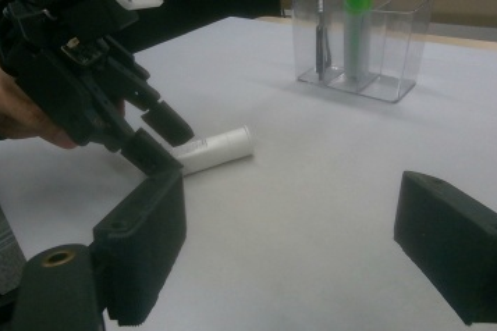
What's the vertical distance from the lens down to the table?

6.4 inches

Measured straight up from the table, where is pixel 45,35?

4.9 inches

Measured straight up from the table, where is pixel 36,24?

5.1 inches

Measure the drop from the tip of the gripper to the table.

3.3 inches

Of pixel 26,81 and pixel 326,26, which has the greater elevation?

pixel 26,81

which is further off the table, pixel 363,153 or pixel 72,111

pixel 72,111

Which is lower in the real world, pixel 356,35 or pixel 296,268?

pixel 296,268

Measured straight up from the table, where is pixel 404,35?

2.6 inches

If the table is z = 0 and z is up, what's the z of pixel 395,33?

2.7 inches

